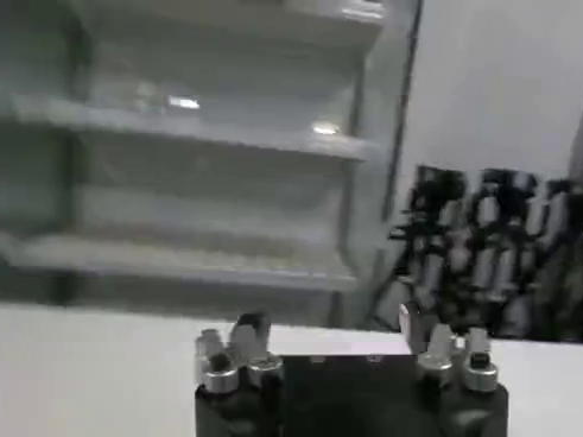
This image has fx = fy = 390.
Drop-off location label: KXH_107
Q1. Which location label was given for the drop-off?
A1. KXH_107

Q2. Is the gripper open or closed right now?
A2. It's open, with a wide gap between the fingers.

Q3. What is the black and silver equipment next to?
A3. The pale shelving unit

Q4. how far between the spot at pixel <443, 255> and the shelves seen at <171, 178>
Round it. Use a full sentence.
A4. Measured point to point, the spot at pixel <443, 255> and the shelves seen at <171, 178> are 3 ft apart.

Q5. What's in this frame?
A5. A blurry view over a black gripper of a white surface, with pale shelves behind it and a cluster of black and silver equipment to the right.

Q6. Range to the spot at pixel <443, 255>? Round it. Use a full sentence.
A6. The spot at pixel <443, 255> has a depth from the camera of 4 ft.

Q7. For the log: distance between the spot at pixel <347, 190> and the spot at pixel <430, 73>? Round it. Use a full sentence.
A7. The direct distance between the spot at pixel <347, 190> and the spot at pixel <430, 73> works out to 2 ft.

